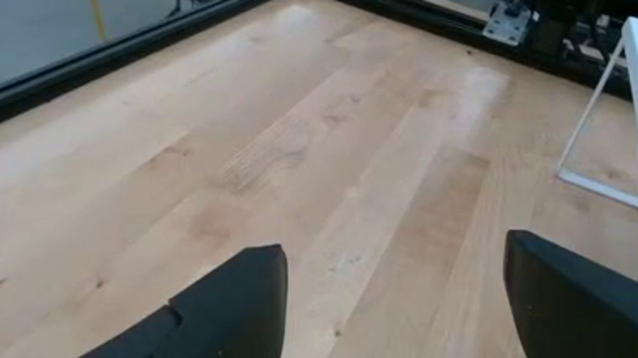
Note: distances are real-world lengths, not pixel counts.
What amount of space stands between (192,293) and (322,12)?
2.333 ft

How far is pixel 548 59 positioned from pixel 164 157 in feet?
1.77

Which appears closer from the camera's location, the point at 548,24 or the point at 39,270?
the point at 39,270

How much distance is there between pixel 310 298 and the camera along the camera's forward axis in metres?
0.34

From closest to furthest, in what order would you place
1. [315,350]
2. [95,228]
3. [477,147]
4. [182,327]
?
1. [182,327]
2. [315,350]
3. [95,228]
4. [477,147]

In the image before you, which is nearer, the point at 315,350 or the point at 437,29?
the point at 315,350

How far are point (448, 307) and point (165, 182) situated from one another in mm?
220

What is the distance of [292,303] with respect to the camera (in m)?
0.33

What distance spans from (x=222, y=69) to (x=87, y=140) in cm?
17.8

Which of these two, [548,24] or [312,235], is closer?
[312,235]

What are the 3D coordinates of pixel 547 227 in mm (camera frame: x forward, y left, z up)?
(438, -188, -40)

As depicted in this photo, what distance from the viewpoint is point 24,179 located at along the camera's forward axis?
37.8cm

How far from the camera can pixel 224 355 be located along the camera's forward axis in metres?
0.07

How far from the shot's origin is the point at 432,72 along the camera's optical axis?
0.65 meters

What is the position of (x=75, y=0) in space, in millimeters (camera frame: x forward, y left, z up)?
(2666, 1199, 882)

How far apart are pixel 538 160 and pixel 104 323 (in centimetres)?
41.1

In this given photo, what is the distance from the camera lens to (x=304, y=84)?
565 mm

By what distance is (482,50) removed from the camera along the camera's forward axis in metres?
0.73

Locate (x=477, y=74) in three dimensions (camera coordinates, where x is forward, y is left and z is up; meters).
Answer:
(0.666, -0.199, 0.132)

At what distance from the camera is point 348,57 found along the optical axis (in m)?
0.64

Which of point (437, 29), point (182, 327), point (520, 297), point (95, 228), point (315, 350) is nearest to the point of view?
point (182, 327)

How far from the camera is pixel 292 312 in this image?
0.33 m

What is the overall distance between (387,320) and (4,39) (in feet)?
8.03
